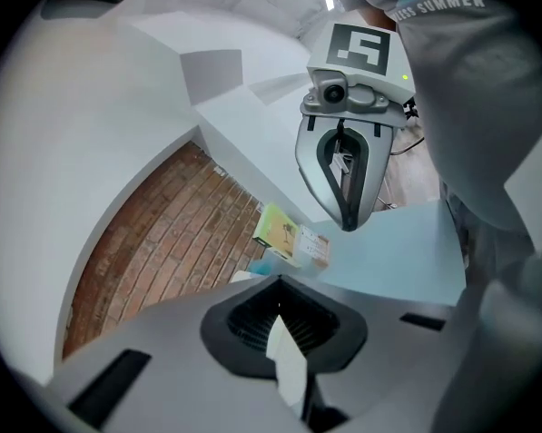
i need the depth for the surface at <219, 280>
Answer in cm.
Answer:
58.5cm from the camera.
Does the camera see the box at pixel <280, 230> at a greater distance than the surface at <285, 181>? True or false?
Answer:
False.
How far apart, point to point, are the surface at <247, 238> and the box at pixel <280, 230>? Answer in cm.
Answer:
Straight line: 27.7cm.
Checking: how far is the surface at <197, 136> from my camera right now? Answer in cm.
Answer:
Looks like 55.1cm.
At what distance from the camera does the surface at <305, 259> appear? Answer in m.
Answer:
Roughly 0.455m from the viewpoint.
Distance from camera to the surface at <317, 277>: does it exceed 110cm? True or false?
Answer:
False.
